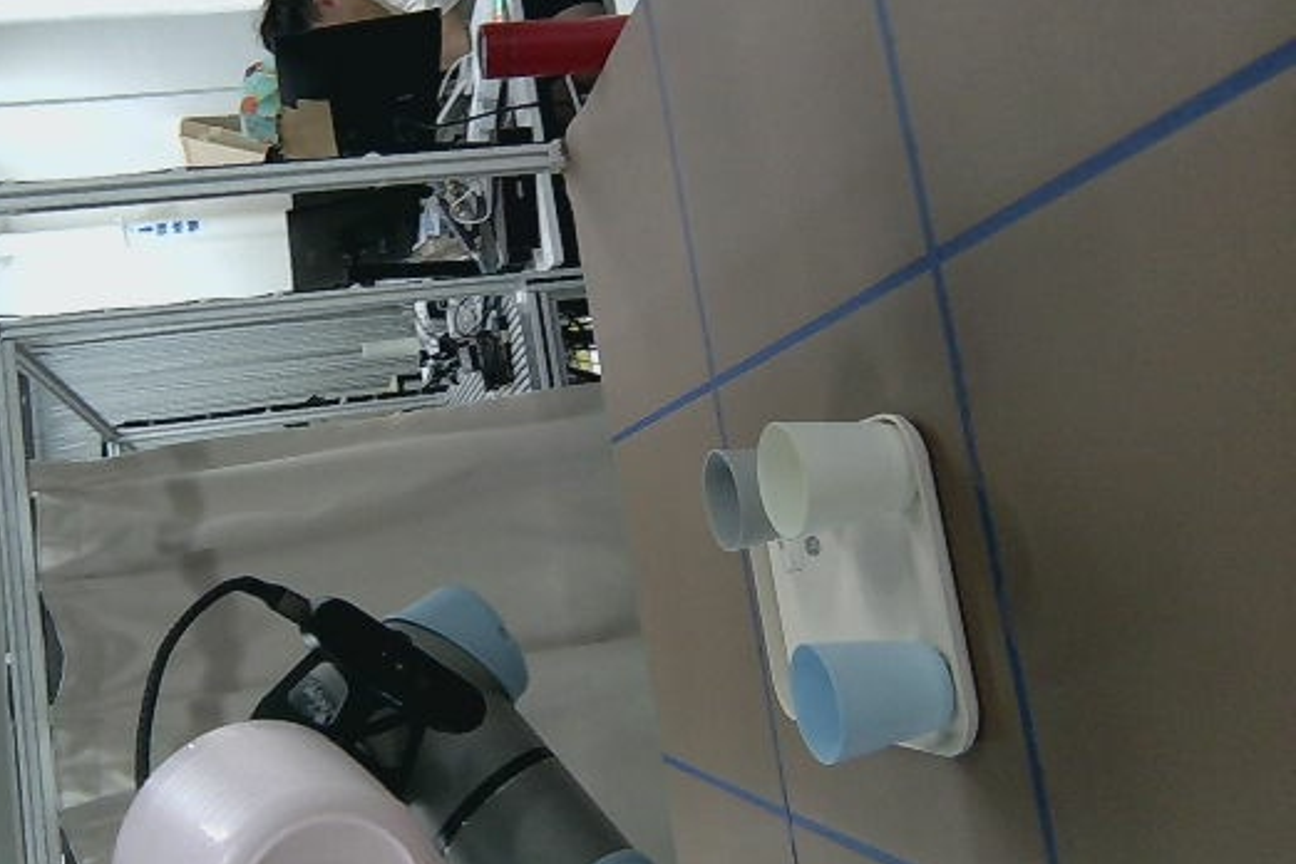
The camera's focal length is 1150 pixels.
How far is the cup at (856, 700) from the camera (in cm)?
73.1
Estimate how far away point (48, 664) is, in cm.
190.0
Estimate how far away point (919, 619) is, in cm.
76.0
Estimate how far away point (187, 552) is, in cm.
193.8
